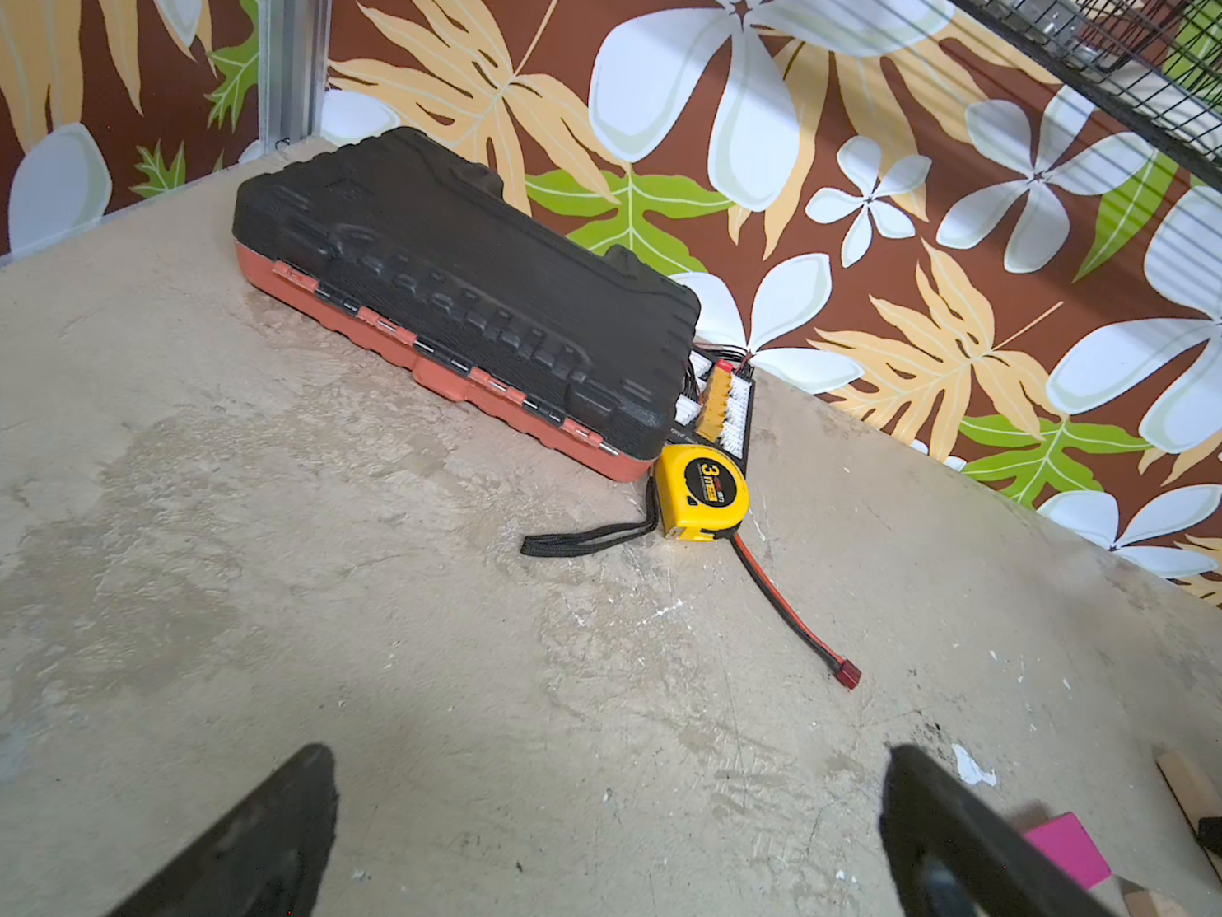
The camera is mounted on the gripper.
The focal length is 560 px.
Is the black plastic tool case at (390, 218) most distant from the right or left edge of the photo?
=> right
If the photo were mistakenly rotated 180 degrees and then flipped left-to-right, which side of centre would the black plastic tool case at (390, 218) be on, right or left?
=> left
